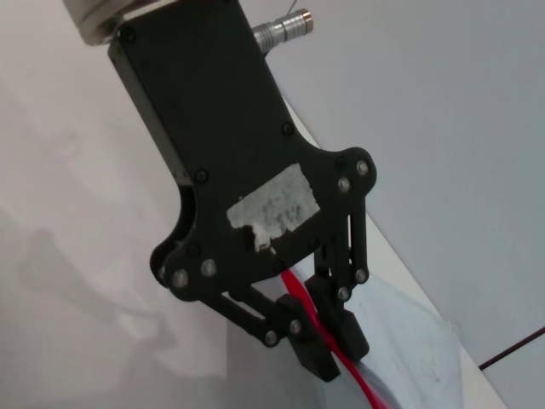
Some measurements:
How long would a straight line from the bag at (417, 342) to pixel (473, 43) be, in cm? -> 24.1 cm
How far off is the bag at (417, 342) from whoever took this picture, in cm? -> 41.7 cm
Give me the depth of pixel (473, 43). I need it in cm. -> 40.8 cm
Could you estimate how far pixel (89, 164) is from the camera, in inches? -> 13.1 in
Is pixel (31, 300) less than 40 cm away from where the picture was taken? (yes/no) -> yes
